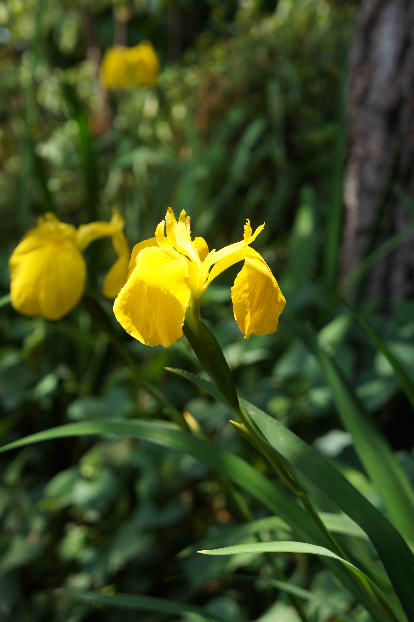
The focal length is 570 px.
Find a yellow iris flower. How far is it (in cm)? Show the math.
Position in the image: (187, 282)
Edges: (123, 286), (275, 281)
Apparent span = sqrt((275 - 123)^2 + (286 - 281)^2) = 152 px
True span ≈ 7.3 cm
Distance from the camera = focal length * true span / apparent span = 570 * 7.3 / 152 = 27.4 cm
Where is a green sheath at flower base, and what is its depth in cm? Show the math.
Position in the image: (210, 356)
Edges: (186, 310), (237, 408)
Apparent span = sqrt((237 - 186)^2 + (408 - 310)^2) = 110 px
True span ≈ 5.2 cm
Distance from the camera = focal length * true span / apparent span = 570 * 5.2 / 110 = 26.9 cm
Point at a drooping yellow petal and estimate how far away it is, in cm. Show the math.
Position in the image: (154, 298)
Edges: (147, 344), (162, 250)
Apparent span = sqrt((162 - 147)^2 + (344 - 250)^2) = 95 px
True span ≈ 4.5 cm
Distance from the camera = focal length * true span / apparent span = 570 * 4.5 / 95 = 27.0 cm
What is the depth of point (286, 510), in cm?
33.4
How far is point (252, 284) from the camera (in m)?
0.272
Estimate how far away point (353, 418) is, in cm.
38.8
